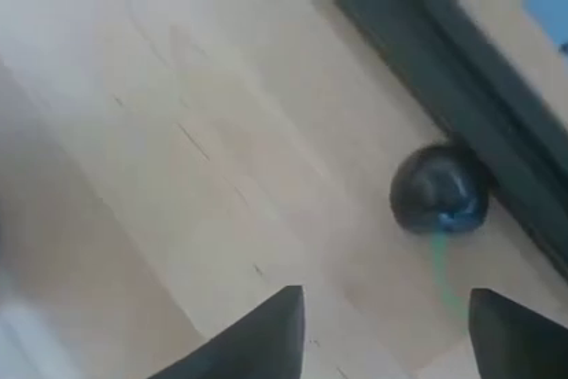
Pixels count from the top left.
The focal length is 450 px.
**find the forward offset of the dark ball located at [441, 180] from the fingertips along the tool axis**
Roughly 16 mm ahead of the tips.

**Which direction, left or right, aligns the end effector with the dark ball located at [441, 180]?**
I'm going with right.

